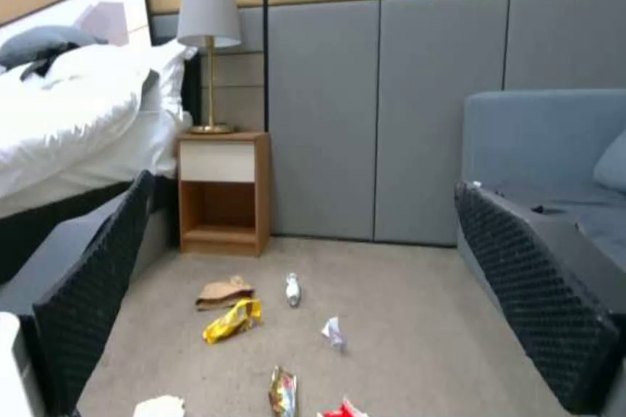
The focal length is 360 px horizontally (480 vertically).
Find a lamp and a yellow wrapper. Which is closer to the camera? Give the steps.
Lamp: at (210, 22), depth ≈ 156.1 cm
Yellow wrapper: at (243, 316), depth ≈ 107.8 cm
Comparison: 107.8 < 156.1
Closer: yellow wrapper
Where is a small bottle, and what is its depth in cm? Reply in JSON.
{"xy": [292, 279], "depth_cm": 128.5}
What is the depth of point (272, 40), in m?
1.759
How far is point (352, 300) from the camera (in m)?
1.266
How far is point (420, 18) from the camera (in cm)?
162.5
